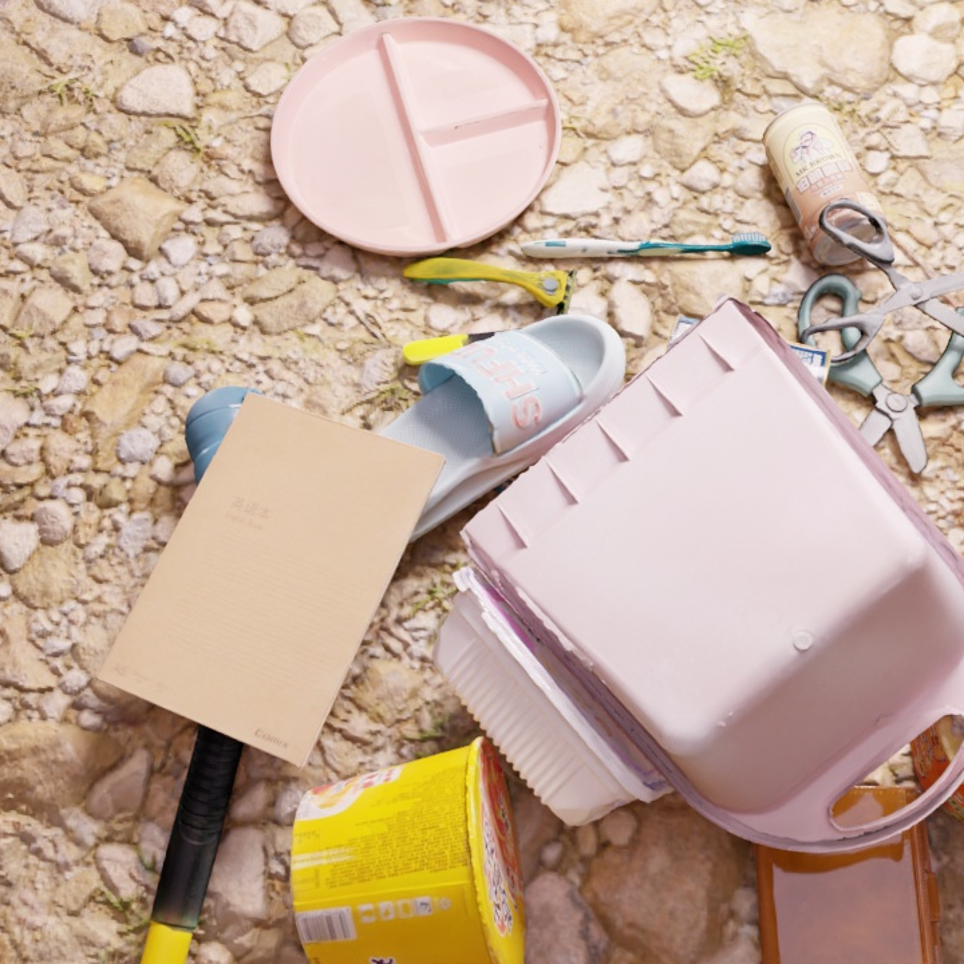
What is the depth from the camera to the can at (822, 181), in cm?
92.9
